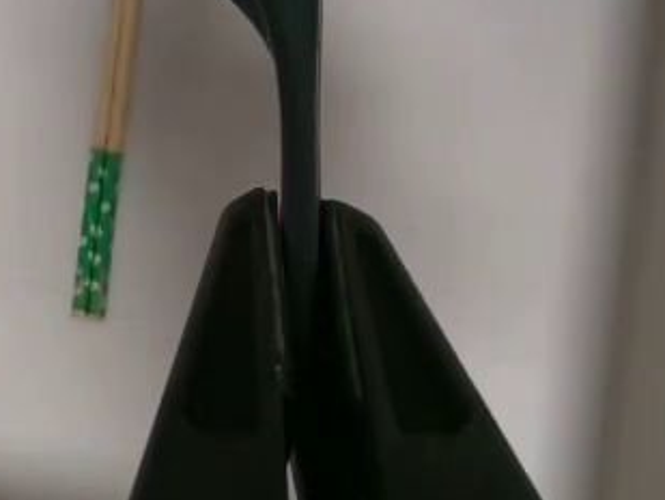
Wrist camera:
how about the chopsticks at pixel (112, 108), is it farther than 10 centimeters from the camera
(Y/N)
Y
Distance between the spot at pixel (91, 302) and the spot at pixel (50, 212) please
4.5 centimeters
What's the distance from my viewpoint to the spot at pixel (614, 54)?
35.0 centimeters
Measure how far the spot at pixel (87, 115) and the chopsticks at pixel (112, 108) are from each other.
1.3 centimeters
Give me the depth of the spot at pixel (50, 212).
30.1 centimeters
